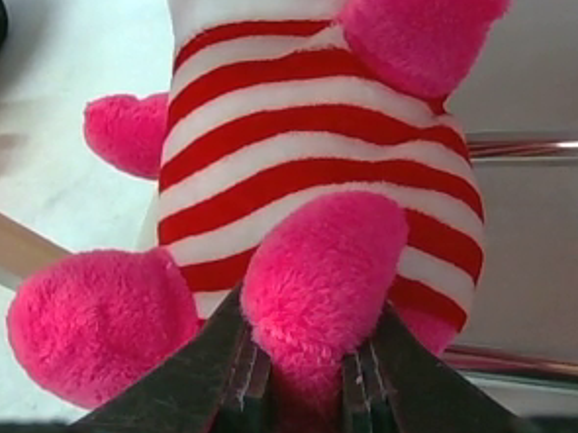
Along the camera's viewing axis, the surface at x=128, y=316 is 153 mm out.
Along the camera's viewing axis, the surface at x=322, y=104 is 147 mm out.
Along the camera's viewing axis, the surface at x=545, y=57 is 232 mm out.
Along the camera's viewing axis, the surface at x=228, y=308 is 120 mm out.
Along the camera's viewing axis, the surface at x=379, y=345 is 104 mm out.
Along the camera's viewing axis, the surface at x=563, y=384 is 190 mm out.
